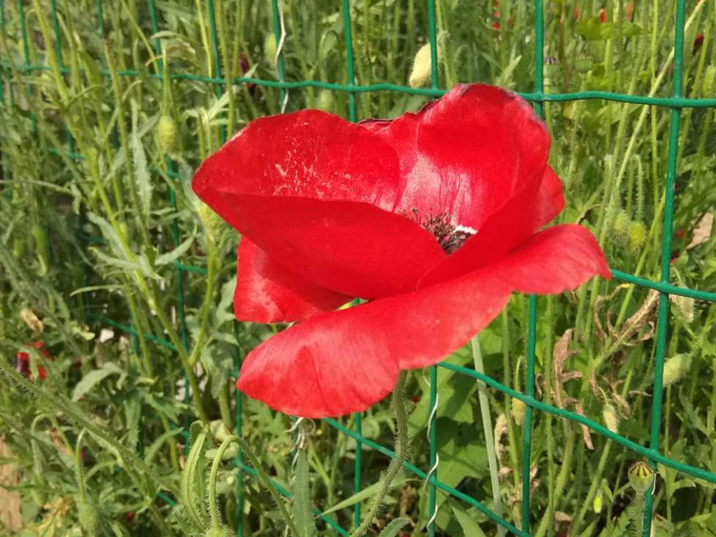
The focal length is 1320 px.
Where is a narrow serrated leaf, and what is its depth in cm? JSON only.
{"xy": [195, 477], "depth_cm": 34.2}
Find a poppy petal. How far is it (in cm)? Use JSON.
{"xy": [405, 330], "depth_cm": 24.0}
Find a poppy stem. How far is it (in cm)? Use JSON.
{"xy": [375, 500], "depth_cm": 31.9}
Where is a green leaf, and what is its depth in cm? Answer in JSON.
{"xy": [303, 523], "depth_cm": 39.5}
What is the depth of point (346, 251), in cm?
25.3
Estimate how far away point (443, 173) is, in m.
0.288
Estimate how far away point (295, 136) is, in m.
0.285
